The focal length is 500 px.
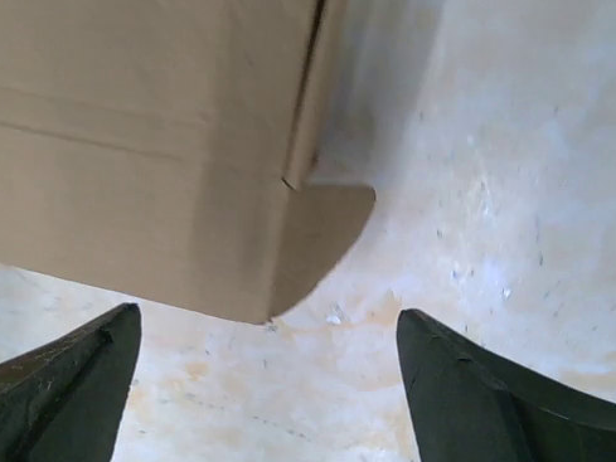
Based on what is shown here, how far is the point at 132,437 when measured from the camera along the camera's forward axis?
29.6cm

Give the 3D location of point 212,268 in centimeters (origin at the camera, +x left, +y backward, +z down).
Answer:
(3.6, -18.2, 1.4)

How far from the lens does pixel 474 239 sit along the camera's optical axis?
23.3cm

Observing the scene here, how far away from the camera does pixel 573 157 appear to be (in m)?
0.217

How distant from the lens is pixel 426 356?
0.403ft

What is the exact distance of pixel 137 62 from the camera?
0.160 m

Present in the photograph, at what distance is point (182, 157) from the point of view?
0.169 meters

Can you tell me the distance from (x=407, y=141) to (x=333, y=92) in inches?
1.53

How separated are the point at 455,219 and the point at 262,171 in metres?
0.105

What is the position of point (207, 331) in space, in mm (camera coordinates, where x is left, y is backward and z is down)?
(55, -264, 55)

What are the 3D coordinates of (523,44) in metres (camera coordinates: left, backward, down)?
(-0.085, -0.205, -0.074)

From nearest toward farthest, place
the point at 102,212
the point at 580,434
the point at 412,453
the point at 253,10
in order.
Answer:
the point at 580,434, the point at 253,10, the point at 102,212, the point at 412,453

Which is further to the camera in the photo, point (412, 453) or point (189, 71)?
point (412, 453)

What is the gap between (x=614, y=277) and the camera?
0.233 metres

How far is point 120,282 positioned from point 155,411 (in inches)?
5.25

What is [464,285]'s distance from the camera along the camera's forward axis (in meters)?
0.241

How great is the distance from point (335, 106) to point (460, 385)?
148 millimetres

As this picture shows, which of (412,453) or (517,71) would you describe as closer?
(517,71)

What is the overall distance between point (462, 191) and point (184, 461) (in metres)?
0.230

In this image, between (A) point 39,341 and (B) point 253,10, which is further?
(A) point 39,341

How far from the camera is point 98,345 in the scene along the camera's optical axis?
0.363ft

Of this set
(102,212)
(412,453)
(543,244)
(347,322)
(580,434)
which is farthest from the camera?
(412,453)

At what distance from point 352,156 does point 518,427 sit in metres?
0.162
